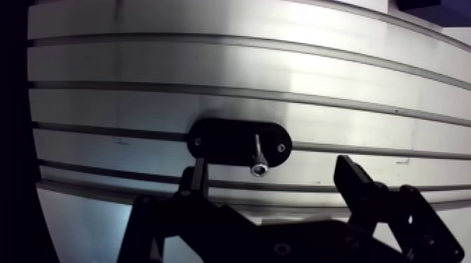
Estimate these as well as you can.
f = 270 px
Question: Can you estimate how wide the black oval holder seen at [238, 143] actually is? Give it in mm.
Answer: Looks like 44 mm.

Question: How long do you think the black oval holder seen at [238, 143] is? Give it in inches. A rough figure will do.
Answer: Probably 4 in.

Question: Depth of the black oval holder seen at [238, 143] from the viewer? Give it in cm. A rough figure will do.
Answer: Approximately 26 cm.

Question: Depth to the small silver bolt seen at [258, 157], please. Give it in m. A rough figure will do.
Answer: I'd say 0.23 m.

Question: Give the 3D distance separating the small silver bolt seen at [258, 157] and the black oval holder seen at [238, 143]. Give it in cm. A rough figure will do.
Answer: Somewhere around 3 cm.

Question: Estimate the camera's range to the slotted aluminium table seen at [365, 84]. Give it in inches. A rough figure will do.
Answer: Its depth is about 10 in.

